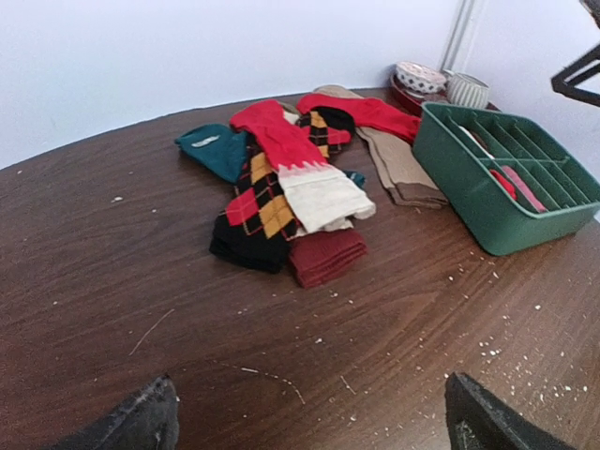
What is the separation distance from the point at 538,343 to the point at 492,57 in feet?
2.26

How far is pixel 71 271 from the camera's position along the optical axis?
0.818ft

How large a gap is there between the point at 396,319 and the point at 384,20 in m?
0.59

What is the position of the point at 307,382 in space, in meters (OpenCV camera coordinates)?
(0.000, 0.113, 0.223)

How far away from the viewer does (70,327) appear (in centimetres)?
21.4

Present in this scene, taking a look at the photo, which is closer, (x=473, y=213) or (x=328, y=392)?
(x=328, y=392)

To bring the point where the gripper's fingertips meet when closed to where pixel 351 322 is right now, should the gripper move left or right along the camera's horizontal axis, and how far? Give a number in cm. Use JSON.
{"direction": "right", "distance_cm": 3.6}

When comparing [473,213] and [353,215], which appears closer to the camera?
[353,215]

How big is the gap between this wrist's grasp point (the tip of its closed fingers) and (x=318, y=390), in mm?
143

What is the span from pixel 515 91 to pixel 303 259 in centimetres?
69.7

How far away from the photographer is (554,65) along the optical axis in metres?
0.48

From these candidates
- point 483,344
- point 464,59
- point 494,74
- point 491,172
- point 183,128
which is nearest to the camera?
point 483,344

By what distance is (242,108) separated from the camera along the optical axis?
48.8 centimetres

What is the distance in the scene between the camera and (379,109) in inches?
19.14

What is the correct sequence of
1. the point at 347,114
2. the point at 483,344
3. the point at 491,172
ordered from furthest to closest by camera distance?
the point at 347,114
the point at 491,172
the point at 483,344

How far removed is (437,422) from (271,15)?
57.7cm

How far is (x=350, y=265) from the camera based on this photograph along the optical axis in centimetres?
30.3

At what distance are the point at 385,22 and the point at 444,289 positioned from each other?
0.55 meters

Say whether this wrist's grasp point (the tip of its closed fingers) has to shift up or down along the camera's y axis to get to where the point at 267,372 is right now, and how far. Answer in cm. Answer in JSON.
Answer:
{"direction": "down", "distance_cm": 5.4}

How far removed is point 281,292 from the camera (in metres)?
0.27

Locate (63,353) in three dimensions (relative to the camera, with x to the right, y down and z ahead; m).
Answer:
(-0.206, 0.101, 0.197)

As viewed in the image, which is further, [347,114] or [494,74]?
[494,74]

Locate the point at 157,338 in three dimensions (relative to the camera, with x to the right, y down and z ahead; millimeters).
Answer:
(-122, 85, 226)

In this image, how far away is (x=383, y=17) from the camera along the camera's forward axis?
0.53 metres

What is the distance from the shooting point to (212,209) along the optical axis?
1.072ft

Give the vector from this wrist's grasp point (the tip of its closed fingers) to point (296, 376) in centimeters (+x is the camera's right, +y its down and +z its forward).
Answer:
(-1.0, 5.7, 13.2)

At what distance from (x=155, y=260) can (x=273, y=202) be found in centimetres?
13.0
